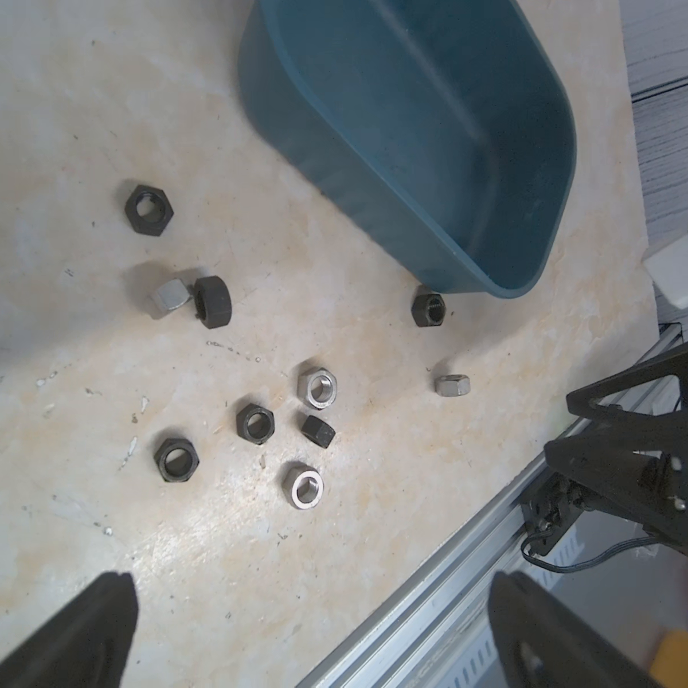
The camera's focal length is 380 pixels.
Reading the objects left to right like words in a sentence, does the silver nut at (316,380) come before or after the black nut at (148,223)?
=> After.
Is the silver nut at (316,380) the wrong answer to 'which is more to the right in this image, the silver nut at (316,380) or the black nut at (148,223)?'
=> No.
